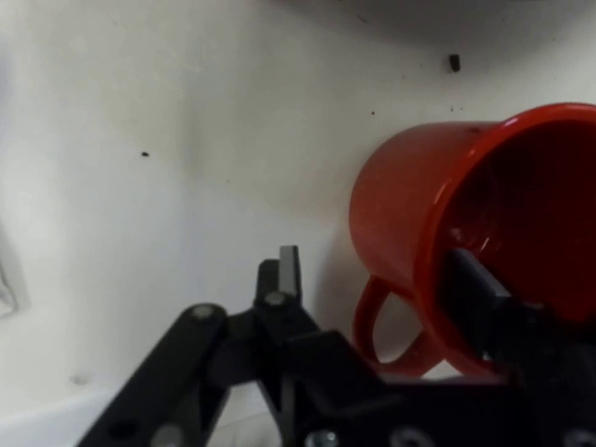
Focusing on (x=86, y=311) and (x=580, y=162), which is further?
(x=86, y=311)

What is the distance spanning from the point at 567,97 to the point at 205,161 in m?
0.170

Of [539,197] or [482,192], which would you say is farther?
[482,192]

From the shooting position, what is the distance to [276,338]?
0.111 meters

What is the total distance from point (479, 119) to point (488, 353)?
0.390 feet

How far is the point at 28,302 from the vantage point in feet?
0.631

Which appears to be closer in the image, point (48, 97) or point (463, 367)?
point (463, 367)

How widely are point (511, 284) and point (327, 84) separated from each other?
0.385 ft

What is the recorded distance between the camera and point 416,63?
20.1 cm

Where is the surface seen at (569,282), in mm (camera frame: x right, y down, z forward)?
(102, 22, 175)

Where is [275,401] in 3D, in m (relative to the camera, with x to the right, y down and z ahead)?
(-0.006, 0.048, 0.123)

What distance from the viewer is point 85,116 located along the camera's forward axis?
0.181 meters

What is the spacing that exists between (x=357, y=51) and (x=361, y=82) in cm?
1.3

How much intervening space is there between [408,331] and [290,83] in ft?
0.433

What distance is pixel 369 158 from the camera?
0.665ft

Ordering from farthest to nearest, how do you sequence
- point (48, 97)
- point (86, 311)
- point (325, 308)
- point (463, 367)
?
point (325, 308)
point (86, 311)
point (48, 97)
point (463, 367)

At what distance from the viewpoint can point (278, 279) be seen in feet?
0.469

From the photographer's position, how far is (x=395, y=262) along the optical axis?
147mm

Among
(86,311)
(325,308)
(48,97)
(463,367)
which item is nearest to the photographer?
(463,367)

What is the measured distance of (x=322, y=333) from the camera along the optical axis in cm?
10.3

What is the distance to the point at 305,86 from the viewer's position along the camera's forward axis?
0.637 feet

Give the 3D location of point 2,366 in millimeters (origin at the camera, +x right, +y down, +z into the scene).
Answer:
(-129, 63, 196)
